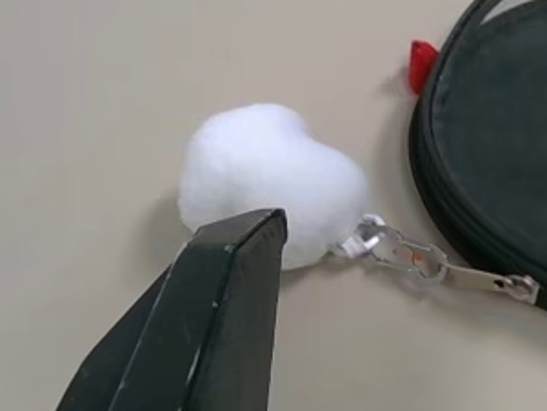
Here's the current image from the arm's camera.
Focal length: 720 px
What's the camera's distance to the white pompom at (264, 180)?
Looking through the camera, the white pompom at (264, 180) is about 0.20 metres away.
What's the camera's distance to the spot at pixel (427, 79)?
Looking through the camera, the spot at pixel (427, 79) is about 0.25 metres away.
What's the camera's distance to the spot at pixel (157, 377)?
Looking through the camera, the spot at pixel (157, 377) is about 0.07 metres away.
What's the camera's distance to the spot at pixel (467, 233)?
Looking through the camera, the spot at pixel (467, 233) is about 0.20 metres away.
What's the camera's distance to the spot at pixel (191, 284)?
Looking through the camera, the spot at pixel (191, 284) is about 0.07 metres away.
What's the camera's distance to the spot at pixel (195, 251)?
Looking through the camera, the spot at pixel (195, 251) is about 0.08 metres away.
